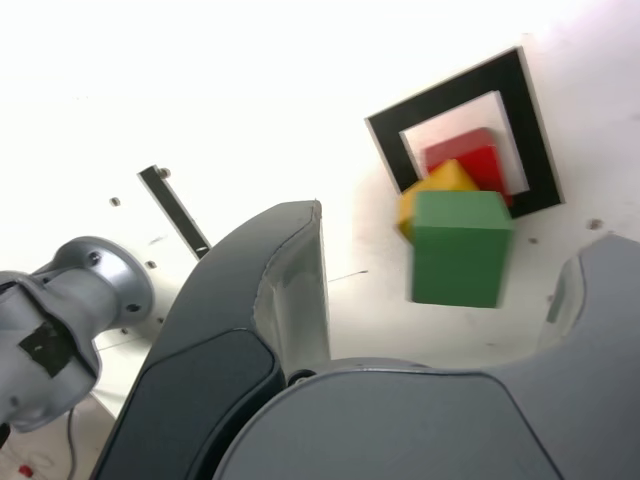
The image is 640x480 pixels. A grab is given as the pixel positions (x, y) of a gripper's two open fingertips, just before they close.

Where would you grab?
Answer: [[387, 233], [522, 235]]

